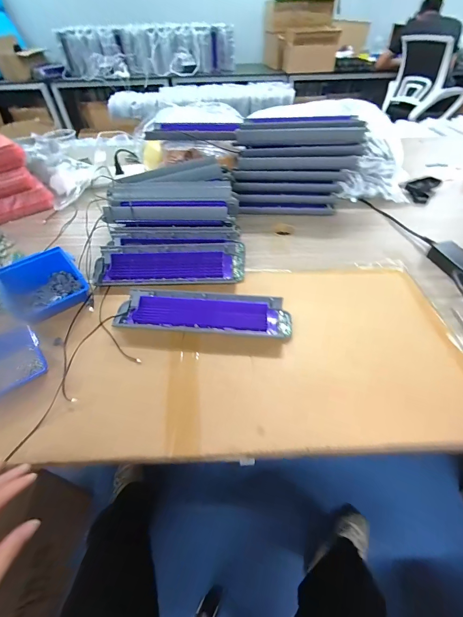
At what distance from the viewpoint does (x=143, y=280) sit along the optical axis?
0.538 metres

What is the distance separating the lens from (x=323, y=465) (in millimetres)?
1189

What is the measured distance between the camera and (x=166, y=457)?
33.9 cm

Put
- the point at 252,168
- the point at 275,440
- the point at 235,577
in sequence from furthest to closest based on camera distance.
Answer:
1. the point at 235,577
2. the point at 252,168
3. the point at 275,440

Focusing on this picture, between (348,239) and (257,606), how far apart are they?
40.54 inches

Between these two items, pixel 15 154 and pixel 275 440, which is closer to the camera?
pixel 275 440

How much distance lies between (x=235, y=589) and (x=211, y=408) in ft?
2.543

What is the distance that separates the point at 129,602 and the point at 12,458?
0.309 metres

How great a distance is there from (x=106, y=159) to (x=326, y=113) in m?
0.660

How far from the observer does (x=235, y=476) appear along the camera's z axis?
885 millimetres

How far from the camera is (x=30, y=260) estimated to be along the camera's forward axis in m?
0.494

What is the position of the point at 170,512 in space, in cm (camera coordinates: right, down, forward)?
(-16.2, 54.6, 74.6)

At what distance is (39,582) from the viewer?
661 mm

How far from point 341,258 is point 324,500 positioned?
1.051 m

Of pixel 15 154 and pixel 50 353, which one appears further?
pixel 15 154

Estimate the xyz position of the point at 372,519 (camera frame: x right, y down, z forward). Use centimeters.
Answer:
(53.5, 80.3, 105.8)

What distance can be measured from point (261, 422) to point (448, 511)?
1033 millimetres

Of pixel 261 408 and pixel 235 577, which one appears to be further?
pixel 235 577

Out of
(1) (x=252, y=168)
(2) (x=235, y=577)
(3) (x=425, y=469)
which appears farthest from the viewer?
(3) (x=425, y=469)

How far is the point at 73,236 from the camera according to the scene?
0.690 meters

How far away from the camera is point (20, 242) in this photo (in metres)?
0.662

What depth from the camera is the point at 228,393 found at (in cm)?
38.7

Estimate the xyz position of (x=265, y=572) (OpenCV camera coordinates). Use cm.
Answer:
(10.3, 79.2, 83.6)
